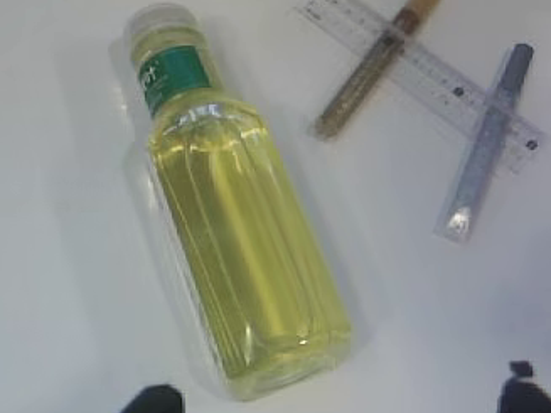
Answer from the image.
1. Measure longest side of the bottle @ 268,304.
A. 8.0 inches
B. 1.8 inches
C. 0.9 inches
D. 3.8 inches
A. 8.0 inches
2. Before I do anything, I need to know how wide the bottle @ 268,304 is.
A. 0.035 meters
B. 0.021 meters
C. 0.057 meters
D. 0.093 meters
C. 0.057 meters
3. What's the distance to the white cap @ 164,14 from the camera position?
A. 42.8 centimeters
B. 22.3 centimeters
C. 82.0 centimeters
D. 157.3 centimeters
A. 42.8 centimeters
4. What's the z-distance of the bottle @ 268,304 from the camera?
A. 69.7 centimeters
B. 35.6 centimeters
B. 35.6 centimeters
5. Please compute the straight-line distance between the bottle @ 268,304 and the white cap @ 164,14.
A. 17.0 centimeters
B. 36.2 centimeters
A. 17.0 centimeters
